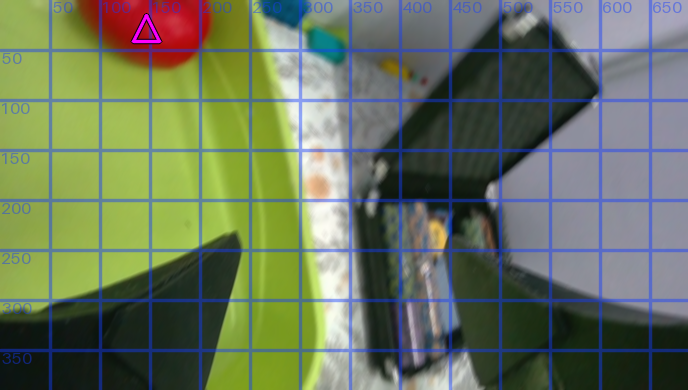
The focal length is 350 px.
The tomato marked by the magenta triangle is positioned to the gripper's left.
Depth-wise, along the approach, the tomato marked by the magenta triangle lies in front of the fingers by 137 millimeters.
